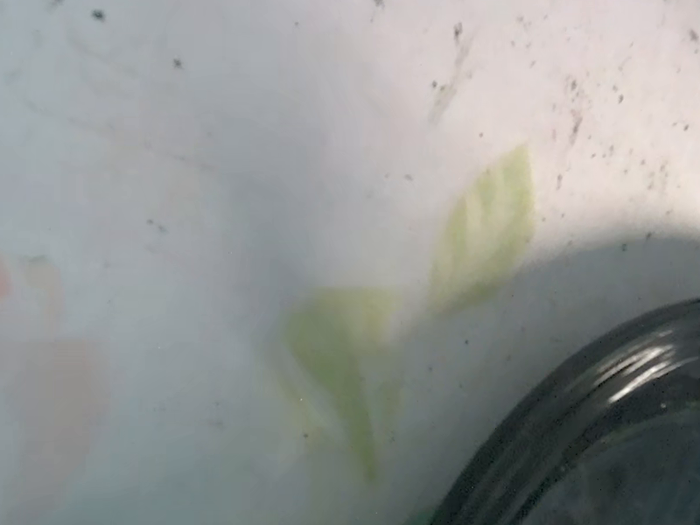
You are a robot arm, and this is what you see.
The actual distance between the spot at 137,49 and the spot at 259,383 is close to 0.05m.
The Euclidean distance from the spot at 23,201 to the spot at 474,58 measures 0.07m.
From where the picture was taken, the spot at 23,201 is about 0.08m away.
